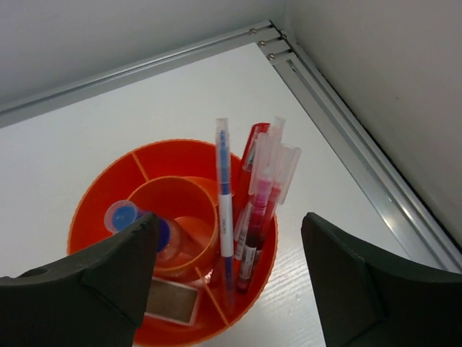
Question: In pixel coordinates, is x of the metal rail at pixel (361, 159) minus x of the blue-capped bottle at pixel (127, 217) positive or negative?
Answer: positive

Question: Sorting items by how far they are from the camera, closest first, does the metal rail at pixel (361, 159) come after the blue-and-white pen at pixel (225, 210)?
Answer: yes

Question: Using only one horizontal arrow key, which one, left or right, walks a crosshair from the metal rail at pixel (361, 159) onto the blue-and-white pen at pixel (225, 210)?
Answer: left

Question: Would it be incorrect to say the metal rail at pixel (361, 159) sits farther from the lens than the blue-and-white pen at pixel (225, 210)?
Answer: no

